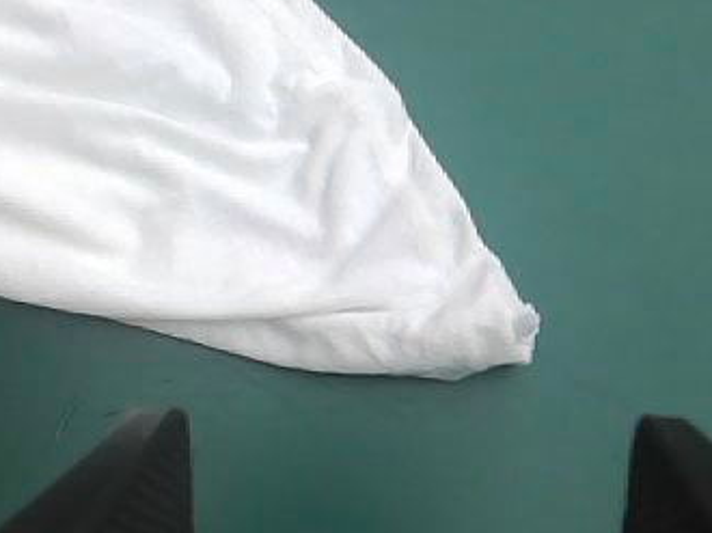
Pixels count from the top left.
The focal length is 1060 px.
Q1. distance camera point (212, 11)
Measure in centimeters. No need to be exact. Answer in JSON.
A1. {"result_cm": 37}

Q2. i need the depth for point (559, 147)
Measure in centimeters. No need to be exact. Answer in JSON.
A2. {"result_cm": 38}

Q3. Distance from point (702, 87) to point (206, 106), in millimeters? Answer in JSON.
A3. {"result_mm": 180}

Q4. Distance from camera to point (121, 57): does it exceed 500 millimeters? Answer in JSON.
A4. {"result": false}

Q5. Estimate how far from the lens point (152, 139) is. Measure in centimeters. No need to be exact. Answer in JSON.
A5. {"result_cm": 37}

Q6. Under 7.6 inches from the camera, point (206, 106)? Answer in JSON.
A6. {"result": false}

